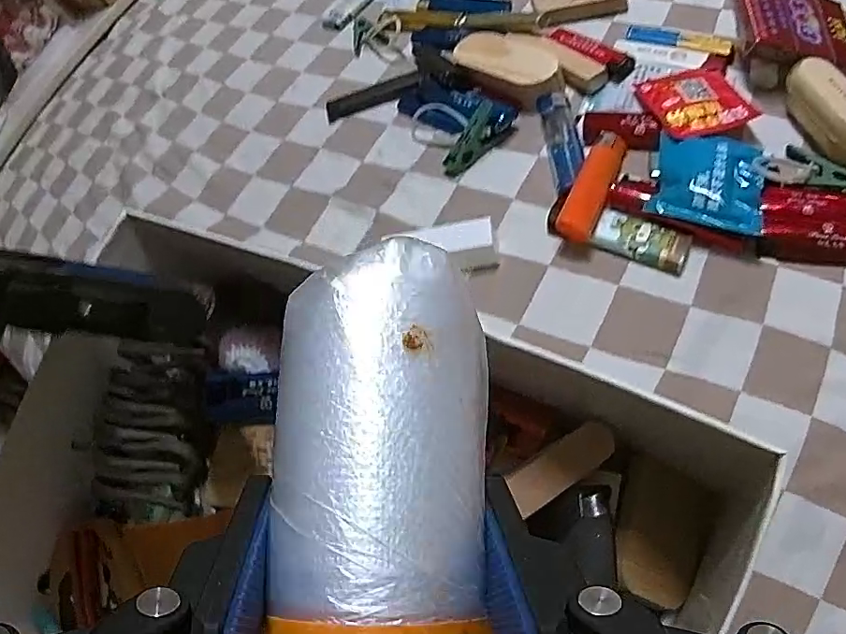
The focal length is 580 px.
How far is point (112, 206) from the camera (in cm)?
47.0
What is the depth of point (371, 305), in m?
0.105
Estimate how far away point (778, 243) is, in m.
0.246
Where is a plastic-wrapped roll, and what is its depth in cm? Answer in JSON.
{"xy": [374, 497], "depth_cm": 9.2}
